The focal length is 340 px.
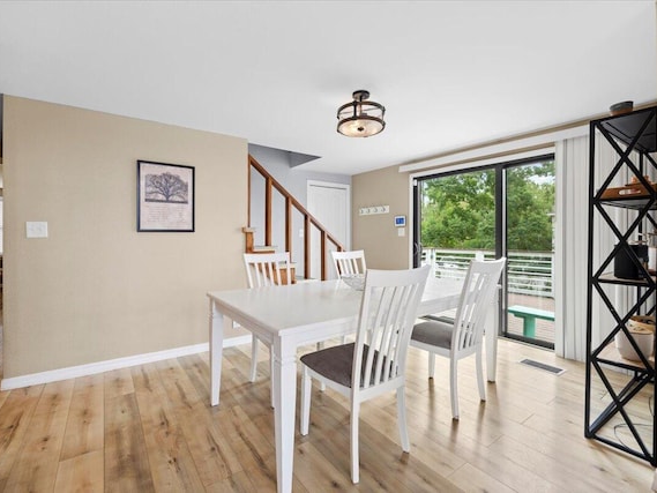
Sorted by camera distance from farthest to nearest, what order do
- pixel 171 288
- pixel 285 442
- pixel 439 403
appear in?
pixel 171 288, pixel 439 403, pixel 285 442

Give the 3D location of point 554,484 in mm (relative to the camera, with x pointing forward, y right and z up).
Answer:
(1549, 1019, -1072)

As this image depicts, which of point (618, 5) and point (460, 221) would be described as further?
point (460, 221)

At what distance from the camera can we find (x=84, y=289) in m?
2.73

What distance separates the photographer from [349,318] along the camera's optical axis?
5.36ft

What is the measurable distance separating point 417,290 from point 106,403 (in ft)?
7.18

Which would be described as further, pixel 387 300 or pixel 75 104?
pixel 75 104

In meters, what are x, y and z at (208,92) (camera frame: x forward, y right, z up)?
(2.43, -0.86, 1.10)

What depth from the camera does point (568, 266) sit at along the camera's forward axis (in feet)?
10.2

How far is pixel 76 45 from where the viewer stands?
1.83 metres

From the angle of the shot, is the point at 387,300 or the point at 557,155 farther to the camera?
the point at 557,155

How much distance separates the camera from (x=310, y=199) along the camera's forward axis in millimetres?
5211

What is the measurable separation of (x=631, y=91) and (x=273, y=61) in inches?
97.9

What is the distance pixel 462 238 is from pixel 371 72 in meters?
2.58

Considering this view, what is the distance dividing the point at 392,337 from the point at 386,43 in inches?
60.5

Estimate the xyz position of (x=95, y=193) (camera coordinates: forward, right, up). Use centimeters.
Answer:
(276, -191, 43)

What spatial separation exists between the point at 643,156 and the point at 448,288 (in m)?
1.74

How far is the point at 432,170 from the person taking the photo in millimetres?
4274

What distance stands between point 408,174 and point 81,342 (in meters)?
3.97

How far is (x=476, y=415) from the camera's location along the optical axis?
7.00 feet

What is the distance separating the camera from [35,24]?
65.0 inches

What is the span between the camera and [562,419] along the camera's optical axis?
2091 millimetres

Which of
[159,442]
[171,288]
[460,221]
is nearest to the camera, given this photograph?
[159,442]
